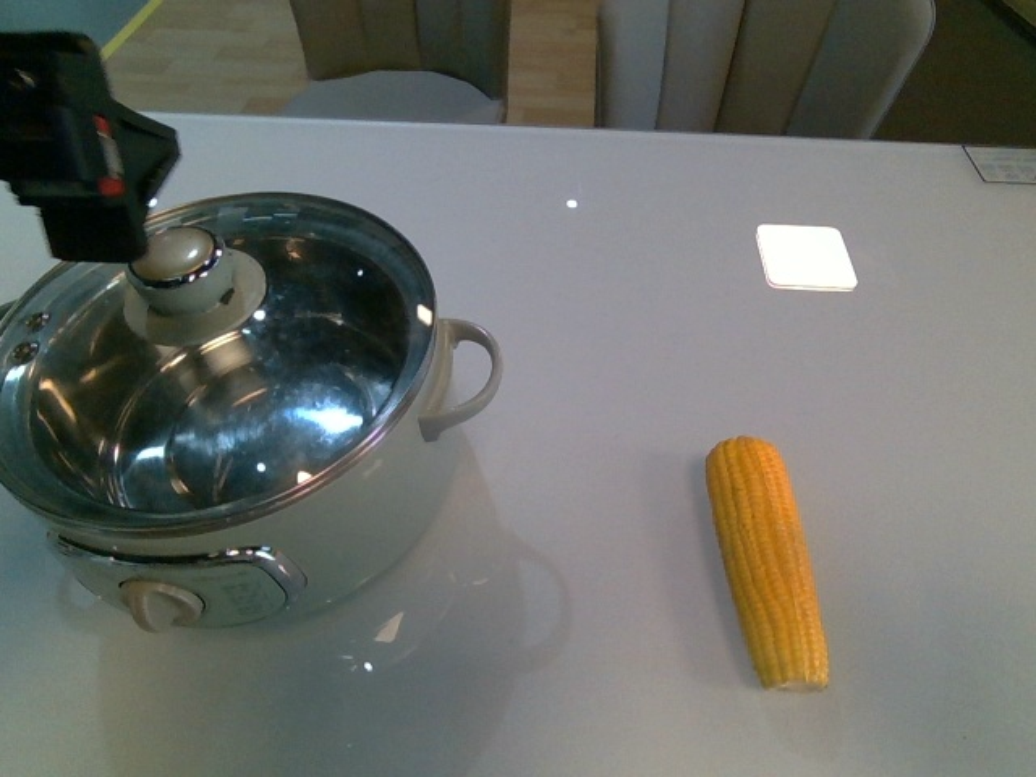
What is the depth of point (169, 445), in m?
0.417
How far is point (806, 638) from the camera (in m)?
0.350
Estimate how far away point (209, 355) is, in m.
0.437
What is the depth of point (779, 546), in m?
0.377
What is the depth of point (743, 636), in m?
0.367
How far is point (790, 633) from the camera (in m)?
0.350
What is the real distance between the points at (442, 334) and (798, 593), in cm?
25.4
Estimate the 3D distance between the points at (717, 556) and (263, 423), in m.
0.311
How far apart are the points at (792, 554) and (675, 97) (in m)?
0.956
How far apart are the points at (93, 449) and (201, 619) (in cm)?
16.4
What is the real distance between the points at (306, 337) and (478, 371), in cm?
9.5
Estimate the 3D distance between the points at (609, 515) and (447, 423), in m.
0.151
